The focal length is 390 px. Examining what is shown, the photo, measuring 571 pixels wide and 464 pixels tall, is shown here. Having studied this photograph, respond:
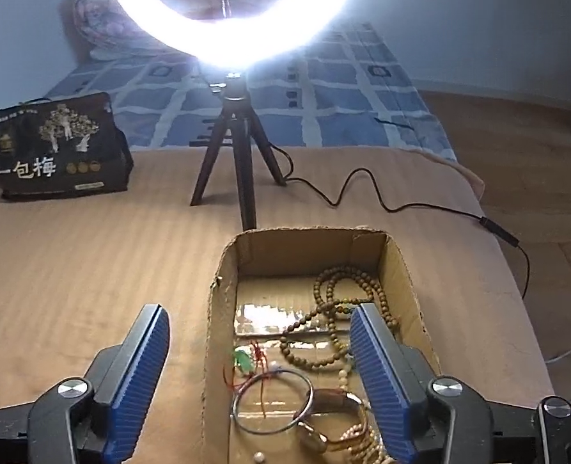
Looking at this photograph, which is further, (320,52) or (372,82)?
(320,52)

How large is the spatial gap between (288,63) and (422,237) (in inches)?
27.32

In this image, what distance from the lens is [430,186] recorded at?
1.842 ft

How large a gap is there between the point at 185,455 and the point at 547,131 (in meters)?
1.767

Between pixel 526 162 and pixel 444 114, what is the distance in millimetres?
411

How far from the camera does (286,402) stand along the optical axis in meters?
0.323

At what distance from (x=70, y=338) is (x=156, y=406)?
130 mm

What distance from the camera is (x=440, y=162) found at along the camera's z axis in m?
0.614

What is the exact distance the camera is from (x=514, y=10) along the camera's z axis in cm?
133.6

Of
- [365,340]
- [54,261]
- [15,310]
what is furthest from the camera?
[54,261]

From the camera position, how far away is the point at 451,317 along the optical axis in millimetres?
396

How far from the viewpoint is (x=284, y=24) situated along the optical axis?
0.336 metres

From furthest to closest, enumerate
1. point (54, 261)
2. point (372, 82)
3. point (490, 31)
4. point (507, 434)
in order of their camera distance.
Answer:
point (490, 31), point (372, 82), point (54, 261), point (507, 434)

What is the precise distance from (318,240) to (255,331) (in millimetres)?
112

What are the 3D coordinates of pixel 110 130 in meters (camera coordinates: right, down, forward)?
(-0.244, -0.140, 0.500)

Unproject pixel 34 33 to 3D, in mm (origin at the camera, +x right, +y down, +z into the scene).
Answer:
(-691, -544, 825)

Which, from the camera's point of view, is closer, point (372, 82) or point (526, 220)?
point (372, 82)

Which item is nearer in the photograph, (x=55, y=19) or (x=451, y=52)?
(x=55, y=19)

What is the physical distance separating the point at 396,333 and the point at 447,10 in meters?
1.579

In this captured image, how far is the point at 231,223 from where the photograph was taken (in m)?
0.503

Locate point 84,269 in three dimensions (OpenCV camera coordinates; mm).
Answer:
(-245, 48, 438)

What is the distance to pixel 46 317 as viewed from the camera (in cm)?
38.1

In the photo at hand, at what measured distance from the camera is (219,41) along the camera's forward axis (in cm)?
35.8
